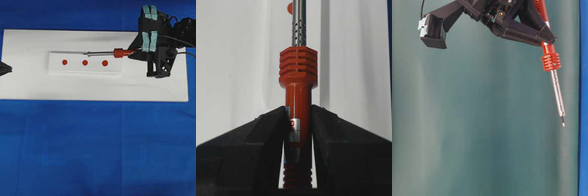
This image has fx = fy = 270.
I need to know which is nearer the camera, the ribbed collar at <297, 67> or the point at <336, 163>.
The point at <336, 163>
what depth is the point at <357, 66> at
Around 30.5 cm
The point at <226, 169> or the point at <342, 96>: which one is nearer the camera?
The point at <226, 169>
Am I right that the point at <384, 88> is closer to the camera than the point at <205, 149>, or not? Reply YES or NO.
NO
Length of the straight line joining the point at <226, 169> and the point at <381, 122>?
Around 25.2 cm
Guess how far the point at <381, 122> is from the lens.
Around 29.6 cm
